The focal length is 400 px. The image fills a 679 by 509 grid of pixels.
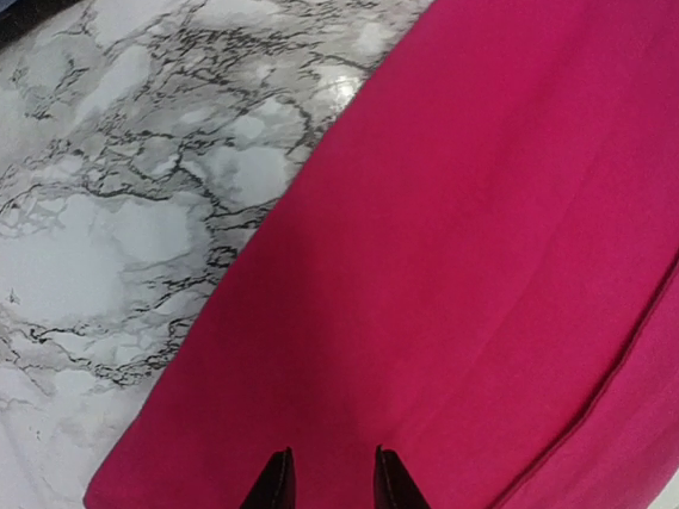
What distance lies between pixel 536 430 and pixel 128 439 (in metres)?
0.172

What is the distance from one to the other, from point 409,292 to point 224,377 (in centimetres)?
7.5

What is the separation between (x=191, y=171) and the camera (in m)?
0.137

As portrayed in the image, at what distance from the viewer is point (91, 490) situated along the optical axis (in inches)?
5.48

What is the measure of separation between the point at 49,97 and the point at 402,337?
0.577 ft

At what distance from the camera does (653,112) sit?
0.467 ft

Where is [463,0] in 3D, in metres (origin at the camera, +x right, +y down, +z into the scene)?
(0.051, -0.103, 0.136)

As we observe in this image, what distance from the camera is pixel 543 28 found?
138 millimetres

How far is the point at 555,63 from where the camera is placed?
138 millimetres

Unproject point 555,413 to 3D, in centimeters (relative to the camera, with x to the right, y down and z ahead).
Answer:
(9.2, 6.7, 14.6)

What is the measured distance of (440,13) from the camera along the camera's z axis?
0.446 ft

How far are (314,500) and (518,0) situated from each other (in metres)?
0.225

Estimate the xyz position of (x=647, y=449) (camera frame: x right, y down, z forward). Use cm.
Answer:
(16.1, 10.1, 15.0)

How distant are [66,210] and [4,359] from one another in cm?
8.0

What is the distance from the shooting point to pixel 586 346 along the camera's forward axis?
5.71 inches

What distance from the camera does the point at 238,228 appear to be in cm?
14.0

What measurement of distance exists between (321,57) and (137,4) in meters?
0.084

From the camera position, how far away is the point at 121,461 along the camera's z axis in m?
0.140
